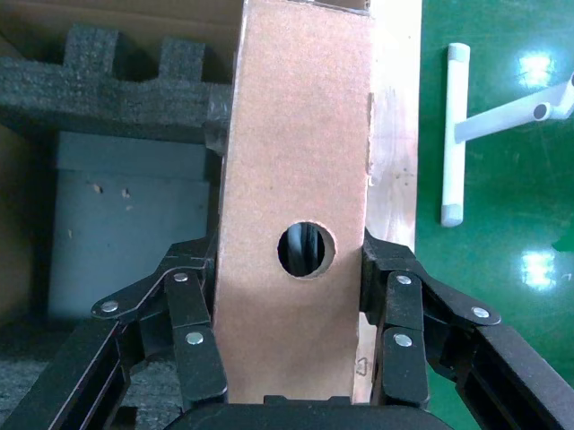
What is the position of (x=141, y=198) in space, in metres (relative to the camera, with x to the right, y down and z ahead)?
(-0.162, -0.018, 0.425)

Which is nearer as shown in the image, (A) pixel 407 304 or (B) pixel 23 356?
(A) pixel 407 304

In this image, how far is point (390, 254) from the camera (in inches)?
5.27

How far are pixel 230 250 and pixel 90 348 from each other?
0.178ft

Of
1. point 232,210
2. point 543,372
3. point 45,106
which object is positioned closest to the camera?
point 543,372

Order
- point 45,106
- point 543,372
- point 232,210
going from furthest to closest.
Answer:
point 45,106 → point 232,210 → point 543,372

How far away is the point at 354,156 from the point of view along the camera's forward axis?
13.8 centimetres

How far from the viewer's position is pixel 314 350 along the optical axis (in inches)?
5.27

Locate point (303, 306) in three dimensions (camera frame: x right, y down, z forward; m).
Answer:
(0.005, 0.031, 0.133)

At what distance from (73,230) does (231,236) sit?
0.35m

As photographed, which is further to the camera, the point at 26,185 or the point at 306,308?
the point at 26,185

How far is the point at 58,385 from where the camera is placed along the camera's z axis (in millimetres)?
76

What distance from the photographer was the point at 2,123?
0.36 metres

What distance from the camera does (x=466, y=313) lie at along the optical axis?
0.342ft

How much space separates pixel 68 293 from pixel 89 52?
0.828 ft

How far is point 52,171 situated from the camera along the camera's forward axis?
0.41 m

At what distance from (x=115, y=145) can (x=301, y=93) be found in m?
0.34

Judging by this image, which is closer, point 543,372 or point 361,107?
point 543,372

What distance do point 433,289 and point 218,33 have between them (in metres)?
0.33

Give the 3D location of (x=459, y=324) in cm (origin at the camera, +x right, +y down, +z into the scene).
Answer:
(4.5, 2.9, 10.4)

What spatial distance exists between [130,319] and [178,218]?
1.137 feet

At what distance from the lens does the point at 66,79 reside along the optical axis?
1.061ft

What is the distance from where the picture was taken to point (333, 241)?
5.35 inches
